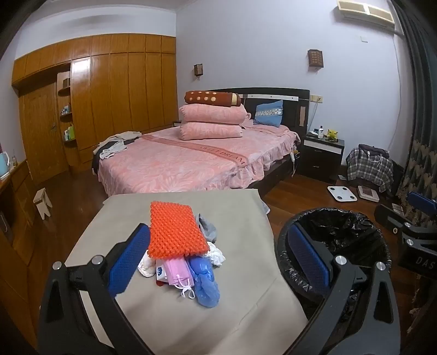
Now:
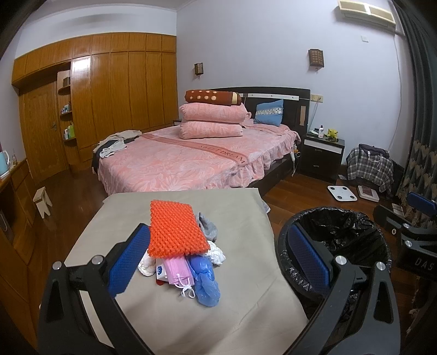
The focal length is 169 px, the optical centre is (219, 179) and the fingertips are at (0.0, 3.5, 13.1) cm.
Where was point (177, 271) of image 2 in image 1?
[177, 272]
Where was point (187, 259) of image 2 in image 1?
[187, 260]
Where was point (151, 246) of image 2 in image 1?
[151, 247]
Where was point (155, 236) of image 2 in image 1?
[155, 237]
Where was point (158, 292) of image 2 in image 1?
[158, 293]
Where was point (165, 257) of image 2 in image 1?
[165, 258]
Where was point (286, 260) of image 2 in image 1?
[286, 261]
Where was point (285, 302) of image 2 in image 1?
[284, 303]
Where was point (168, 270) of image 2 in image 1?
[168, 271]
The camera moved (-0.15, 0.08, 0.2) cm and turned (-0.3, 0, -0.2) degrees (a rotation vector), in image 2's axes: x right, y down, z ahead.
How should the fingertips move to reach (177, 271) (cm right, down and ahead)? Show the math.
In image 1: (177, 272)
Lens distortion: too large to triangulate
Depth ≈ 25.0 cm
Right of the camera ≈ -7.2 cm
Down from the camera ≈ 15.6 cm
Offset = (right, down, depth) - fingertips = (-7.2, 15.6, 25.0) - (0.0, 3.5, 13.1) = (-7.2, 12.1, 11.9) cm
Would the fingertips close on that exact spot? no
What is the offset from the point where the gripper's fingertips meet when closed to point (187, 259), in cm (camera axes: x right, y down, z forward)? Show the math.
In image 1: (187, 260)
Lens distortion: small
With the camera's turn undone = (187, 260) rotated by (0.3, 0, 0.2) degrees = (187, 259)
Disparity in x = 187 - 187 = 0 px, too small to triangulate
Depth ≈ 27.7 cm
Right of the camera ≈ -5.9 cm
Down from the camera ≈ 14.6 cm
Offset = (right, down, depth) - fingertips = (-5.9, 14.6, 27.7) - (0.0, 3.5, 13.1) = (-5.9, 11.1, 14.6) cm
Would the fingertips close on that exact spot? no
